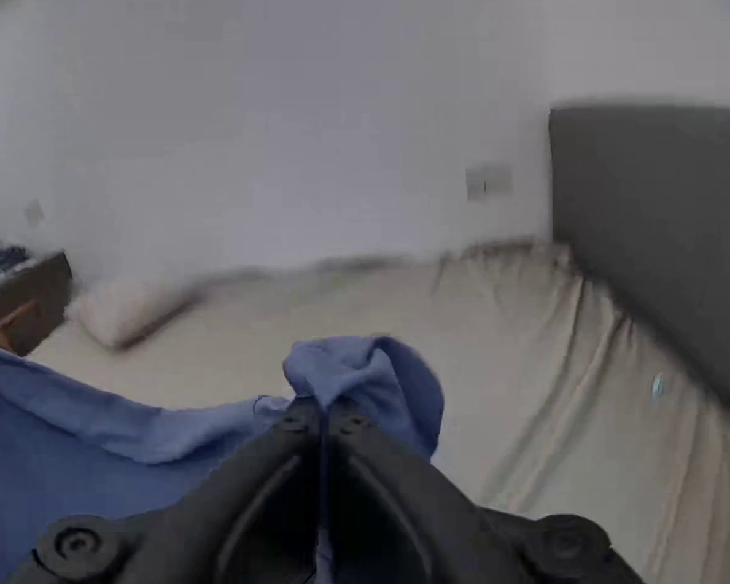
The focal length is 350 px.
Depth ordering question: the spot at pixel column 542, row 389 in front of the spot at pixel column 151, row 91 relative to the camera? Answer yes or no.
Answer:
Yes
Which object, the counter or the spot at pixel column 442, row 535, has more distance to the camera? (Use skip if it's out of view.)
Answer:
skip
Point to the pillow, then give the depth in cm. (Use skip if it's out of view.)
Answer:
column 133, row 309, 96 centimeters
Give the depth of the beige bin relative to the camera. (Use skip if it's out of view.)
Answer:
skip
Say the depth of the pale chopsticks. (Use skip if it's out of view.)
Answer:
skip
